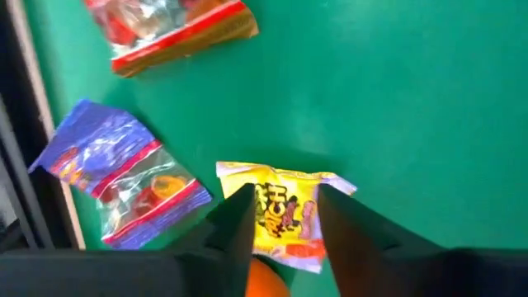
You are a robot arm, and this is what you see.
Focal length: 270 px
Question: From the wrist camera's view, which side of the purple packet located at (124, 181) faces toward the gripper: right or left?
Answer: right

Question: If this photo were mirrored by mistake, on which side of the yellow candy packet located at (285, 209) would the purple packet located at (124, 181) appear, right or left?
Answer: right

